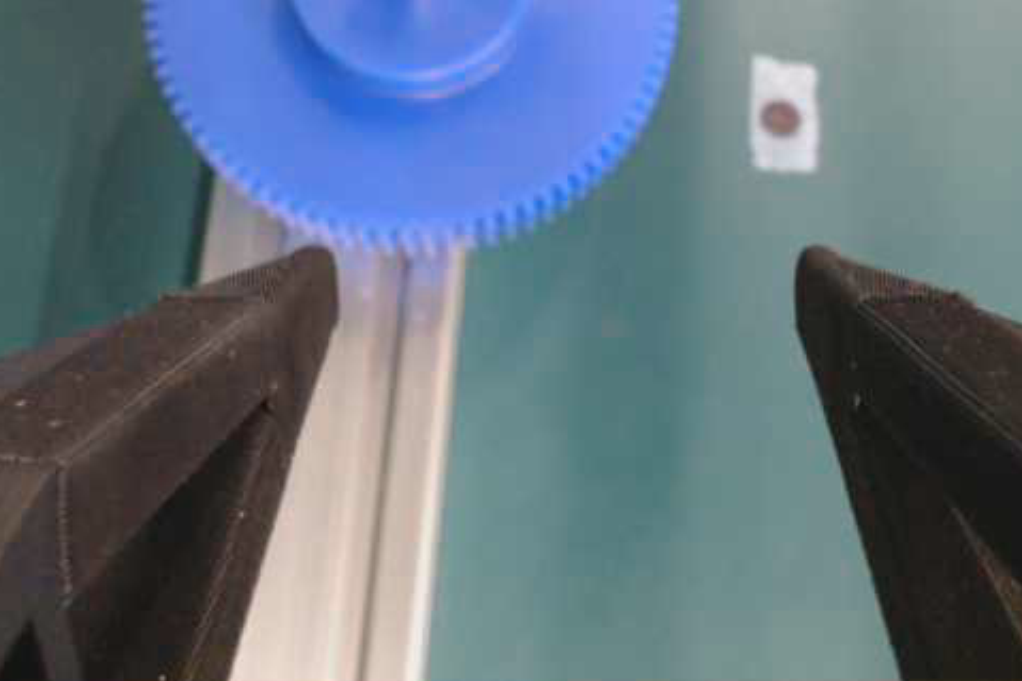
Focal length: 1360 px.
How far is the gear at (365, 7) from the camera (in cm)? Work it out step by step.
Physical span: about 12.1 cm
Edge pixels: (146, 7), (677, 7)
Apparent span = 677 - 146 = 531 px
Distance = focal length * physical span / apparent span = 1360 * 12.1 / 531 = 31.0 cm
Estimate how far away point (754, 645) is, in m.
0.323
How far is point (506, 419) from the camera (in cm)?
33.4
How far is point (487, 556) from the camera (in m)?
0.324
